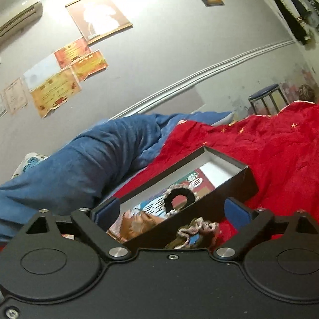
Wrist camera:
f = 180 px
1. How long would a straight line from the shallow black cardboard box located at <233, 189> to the bulky dark-blue plush blanket located at <76, 167> be, in millimeters? Format: JSON
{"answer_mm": 625}
2. What's the depth to the surface at <69, 90>, in millimeters? Format: JSON
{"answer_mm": 1198}
3. Which is closer to where the photo was taken from, the shallow black cardboard box located at <233, 189> or the bulky dark-blue plush blanket located at <76, 167>? Format: JSON
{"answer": "shallow black cardboard box"}
4. Please tell me the depth of the surface at <118, 86> as seen from the camera. Report lengths in millimeters. Format: JSON
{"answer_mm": 1279}
5. Say which is more distant from the camera: the surface at <257, 56> or the surface at <94, 125>. Format: JSON
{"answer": "surface at <257, 56>"}
